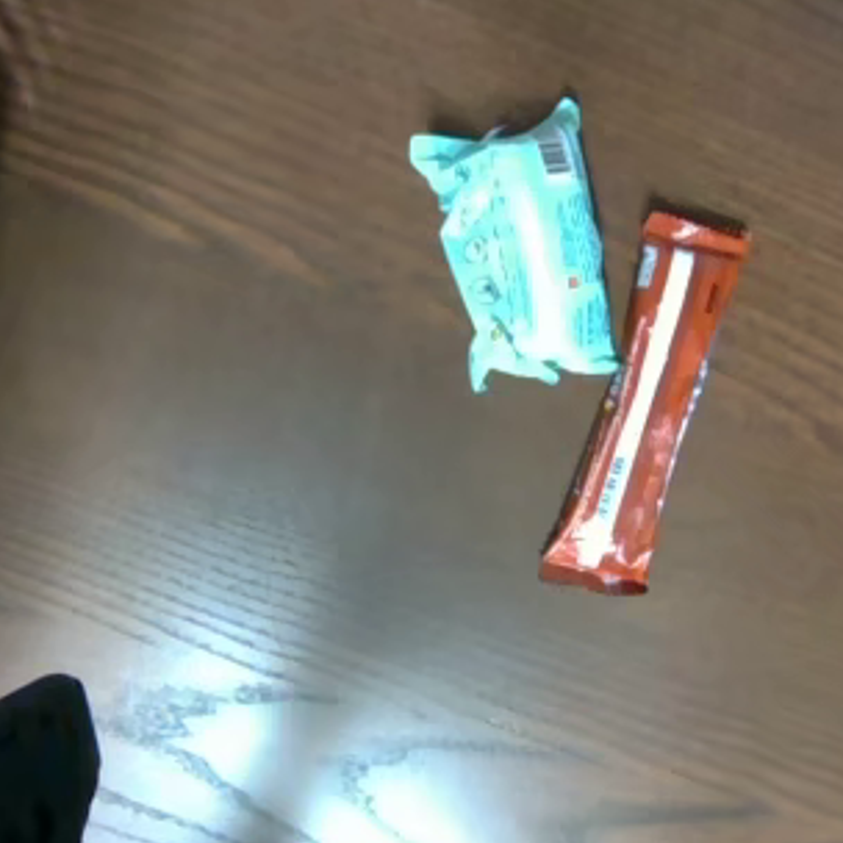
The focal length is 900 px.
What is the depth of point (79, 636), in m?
0.413
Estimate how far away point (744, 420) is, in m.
0.442
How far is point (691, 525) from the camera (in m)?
0.442
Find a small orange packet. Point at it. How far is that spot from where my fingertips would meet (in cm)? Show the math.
Where the fingertips would meet: pixel (512, 726), depth ≈ 9.5 cm
Small orange packet: pixel (691, 256), depth ≈ 41.6 cm
Ahead = object depth - fingertip depth = 41.6 - 9.5 = 32.1 cm
Right of the fingertips ≈ 8.0 cm
Down from the fingertips ≈ -10.4 cm
Distance = √(ahead² + right² + down²) = √(32.1² + 8.0² + (-10.4)²) = 34.7 cm
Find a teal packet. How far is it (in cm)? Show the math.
Position in the image: (506, 181)
Edge pixels: (449, 262), (597, 235)
Size in pixels = √((597 - 449)² + (262 - 235)²) = 150 px
True size ≈ 6.7 cm
Distance from the camera = focal length · true size / size in pixels = 900 · 6.7 / 150 = 40.2 cm
